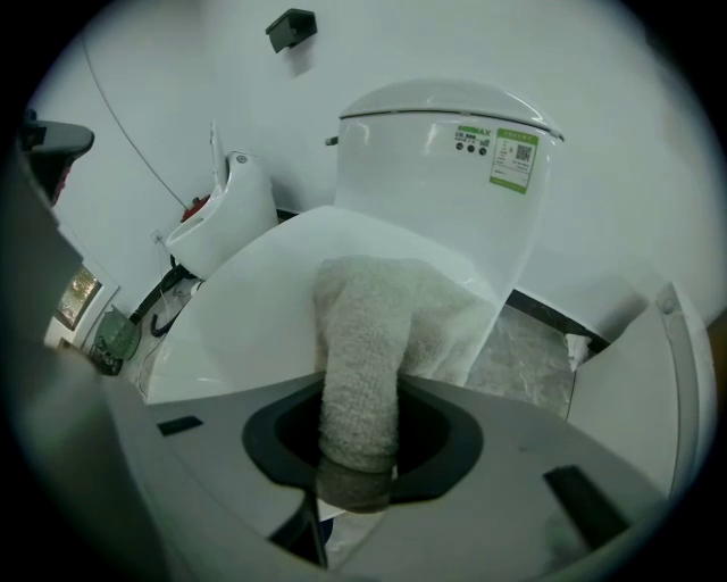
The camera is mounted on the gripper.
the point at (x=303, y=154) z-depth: 72.8 centimeters.
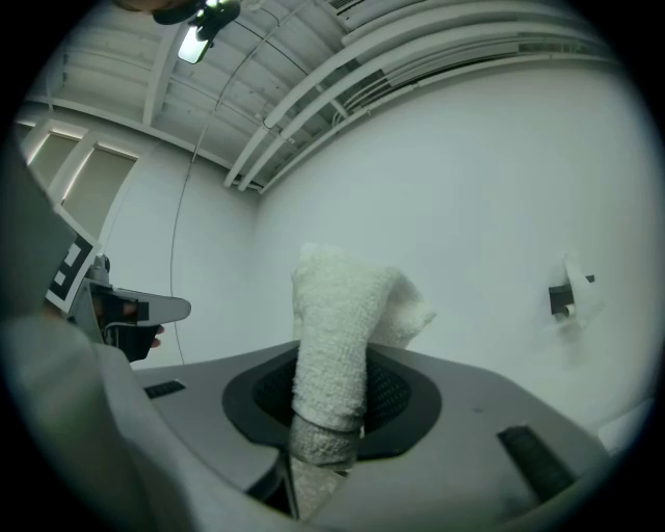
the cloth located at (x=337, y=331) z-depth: 8.3 centimeters.
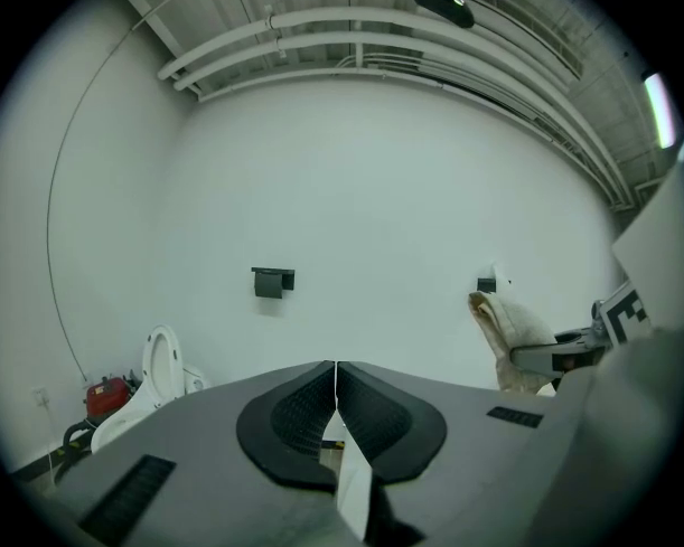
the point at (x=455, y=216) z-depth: 82.7 centimeters.
